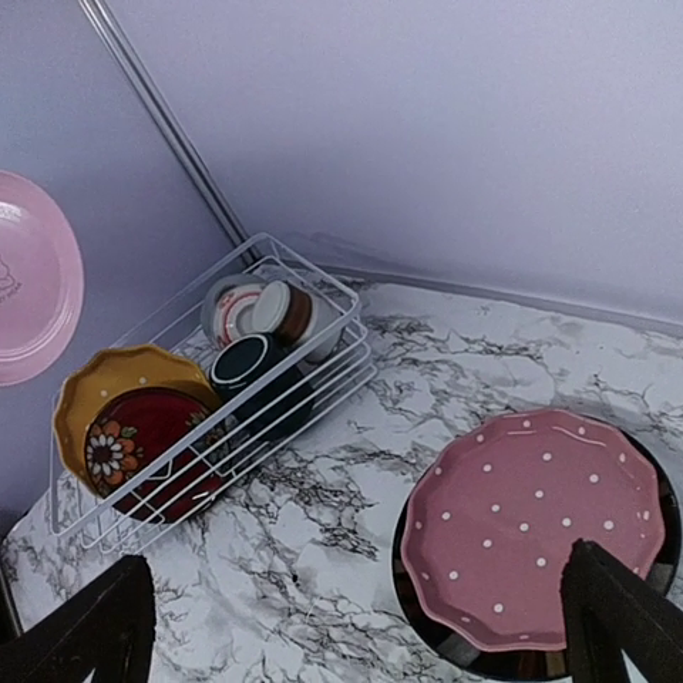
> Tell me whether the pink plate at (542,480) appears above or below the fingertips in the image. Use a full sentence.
The pink plate at (542,480) appears above the fingertips in the image.
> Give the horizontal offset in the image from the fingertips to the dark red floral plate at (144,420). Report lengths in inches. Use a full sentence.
The lateral shift required before the jaws line up with the dark red floral plate at (144,420) is 8.5 inches left.
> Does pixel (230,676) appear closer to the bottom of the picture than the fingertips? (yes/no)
Yes.
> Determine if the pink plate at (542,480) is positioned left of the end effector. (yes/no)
no
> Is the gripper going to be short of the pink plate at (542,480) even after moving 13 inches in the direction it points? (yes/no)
no
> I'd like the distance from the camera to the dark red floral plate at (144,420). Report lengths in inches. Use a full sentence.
The dark red floral plate at (144,420) appears at a camera distance of 18.7 inches.
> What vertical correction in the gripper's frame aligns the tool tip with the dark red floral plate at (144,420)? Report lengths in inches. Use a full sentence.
The gripper's vertical error to the dark red floral plate at (144,420), expressed in its own frame, is 7.9 inches down.
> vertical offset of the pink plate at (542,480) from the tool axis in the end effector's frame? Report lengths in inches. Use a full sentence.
For the arm to point straight at the pink plate at (542,480), its up/down shift in the gripper frame is 6.6 inches down.
